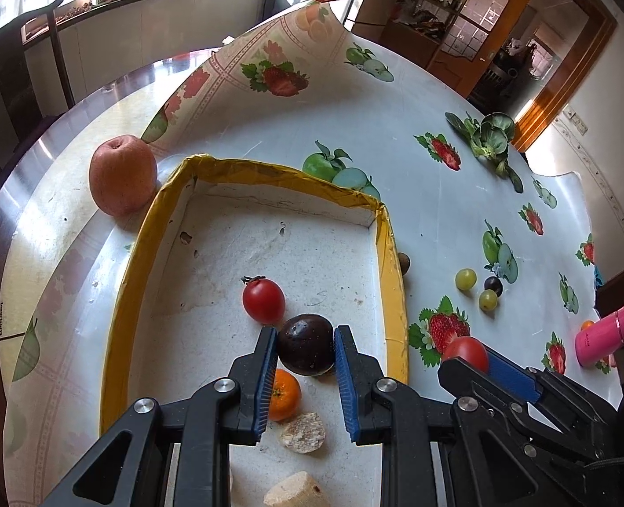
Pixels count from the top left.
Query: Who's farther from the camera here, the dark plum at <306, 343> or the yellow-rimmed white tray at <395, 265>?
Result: the yellow-rimmed white tray
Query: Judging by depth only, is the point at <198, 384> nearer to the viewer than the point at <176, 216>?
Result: yep
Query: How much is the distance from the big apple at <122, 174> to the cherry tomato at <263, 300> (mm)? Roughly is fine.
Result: 155 mm
